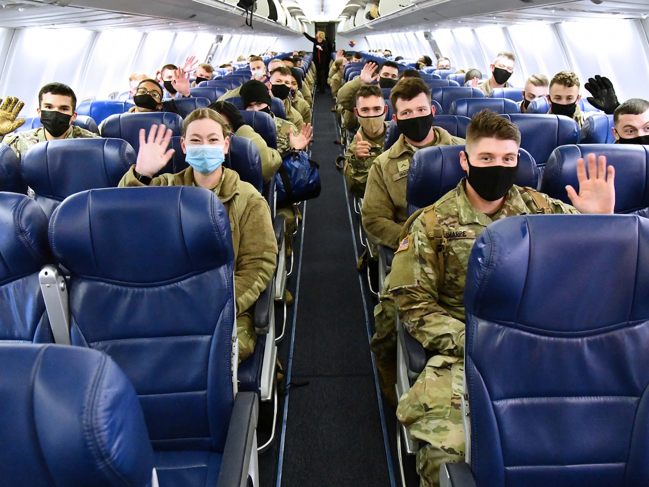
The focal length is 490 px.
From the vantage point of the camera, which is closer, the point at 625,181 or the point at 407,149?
the point at 625,181

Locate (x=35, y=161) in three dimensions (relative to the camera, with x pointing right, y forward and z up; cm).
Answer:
(-177, 298, 50)

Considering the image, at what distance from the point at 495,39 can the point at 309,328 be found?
430 inches

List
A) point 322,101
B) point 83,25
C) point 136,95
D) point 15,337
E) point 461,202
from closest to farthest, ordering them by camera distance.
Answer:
point 15,337
point 461,202
point 136,95
point 83,25
point 322,101

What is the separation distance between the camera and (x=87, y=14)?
4.59 meters

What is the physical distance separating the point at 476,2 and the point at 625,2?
1.58 meters

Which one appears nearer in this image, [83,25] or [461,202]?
[461,202]

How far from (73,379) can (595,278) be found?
137cm

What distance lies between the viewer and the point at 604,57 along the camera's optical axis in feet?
25.4

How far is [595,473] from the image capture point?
153 cm

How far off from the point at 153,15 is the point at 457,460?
539 centimetres

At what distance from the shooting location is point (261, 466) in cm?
254

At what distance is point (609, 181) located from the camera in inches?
79.9

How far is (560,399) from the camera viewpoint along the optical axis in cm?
153

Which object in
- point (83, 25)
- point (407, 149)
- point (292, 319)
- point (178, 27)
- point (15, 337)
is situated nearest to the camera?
point (15, 337)

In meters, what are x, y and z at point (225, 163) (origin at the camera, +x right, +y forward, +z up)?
(-0.63, 3.07, 0.51)

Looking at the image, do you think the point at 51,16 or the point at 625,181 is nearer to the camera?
the point at 625,181

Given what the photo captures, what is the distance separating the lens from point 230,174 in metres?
2.66

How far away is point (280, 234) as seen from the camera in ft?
10.7

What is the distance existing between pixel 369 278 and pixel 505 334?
8.78ft

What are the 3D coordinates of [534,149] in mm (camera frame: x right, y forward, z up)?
(1615, 3764, 727)

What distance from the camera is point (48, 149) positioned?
297 centimetres

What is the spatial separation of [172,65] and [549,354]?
660 cm
